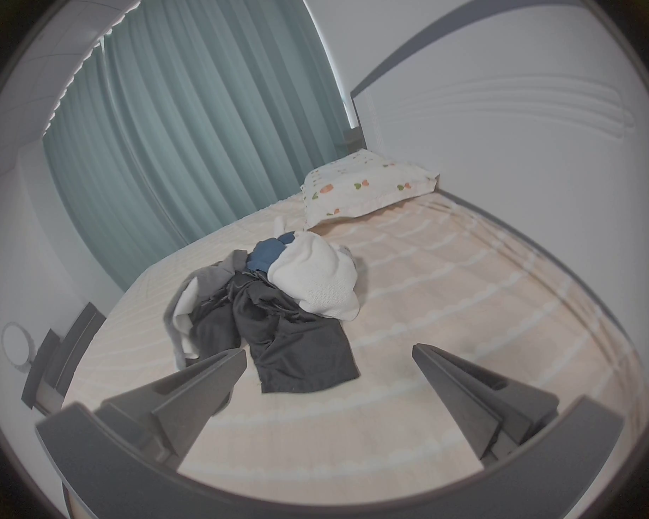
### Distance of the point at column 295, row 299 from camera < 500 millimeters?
Yes.

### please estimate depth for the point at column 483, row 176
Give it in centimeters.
28.5

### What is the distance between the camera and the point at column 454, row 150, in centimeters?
33.9

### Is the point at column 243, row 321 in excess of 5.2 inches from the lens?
Yes.

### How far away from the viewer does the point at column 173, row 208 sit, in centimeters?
130.7

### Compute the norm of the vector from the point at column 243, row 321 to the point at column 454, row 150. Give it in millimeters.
578

